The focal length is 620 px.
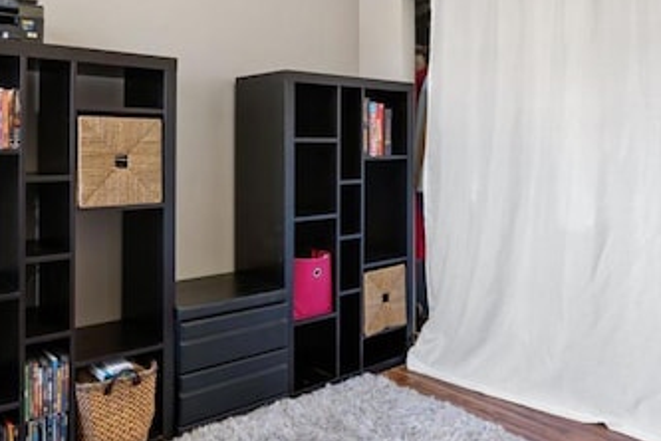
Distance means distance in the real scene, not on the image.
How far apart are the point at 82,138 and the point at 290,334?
1.30 m

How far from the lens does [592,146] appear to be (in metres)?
2.75

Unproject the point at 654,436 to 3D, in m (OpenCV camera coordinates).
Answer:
(1.25, 0.82, 2.68)

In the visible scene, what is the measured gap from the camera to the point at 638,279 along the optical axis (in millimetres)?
2669

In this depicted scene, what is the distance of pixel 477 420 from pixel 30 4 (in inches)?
93.6

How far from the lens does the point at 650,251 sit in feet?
8.63

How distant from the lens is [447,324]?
333cm

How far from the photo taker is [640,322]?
8.79ft

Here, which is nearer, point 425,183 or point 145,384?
point 145,384

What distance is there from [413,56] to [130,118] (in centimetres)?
184

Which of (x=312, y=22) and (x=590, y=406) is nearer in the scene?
(x=590, y=406)

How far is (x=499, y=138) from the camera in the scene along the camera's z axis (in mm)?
3037

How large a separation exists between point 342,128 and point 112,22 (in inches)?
49.0

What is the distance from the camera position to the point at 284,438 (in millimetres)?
2503

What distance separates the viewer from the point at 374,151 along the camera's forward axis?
3.19m

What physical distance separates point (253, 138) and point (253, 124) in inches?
2.7

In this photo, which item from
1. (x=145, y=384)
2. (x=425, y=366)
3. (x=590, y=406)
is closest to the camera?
(x=145, y=384)

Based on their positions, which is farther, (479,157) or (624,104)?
(479,157)

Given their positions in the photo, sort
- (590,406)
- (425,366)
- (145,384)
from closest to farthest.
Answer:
1. (145,384)
2. (590,406)
3. (425,366)

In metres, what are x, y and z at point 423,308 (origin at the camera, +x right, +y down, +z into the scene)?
(0.52, 0.49, 3.74)

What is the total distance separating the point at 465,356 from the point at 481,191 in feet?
2.70

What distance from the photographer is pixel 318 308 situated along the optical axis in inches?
119

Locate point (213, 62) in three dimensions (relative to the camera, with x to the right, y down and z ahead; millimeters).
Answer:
(-586, -788, 2948)
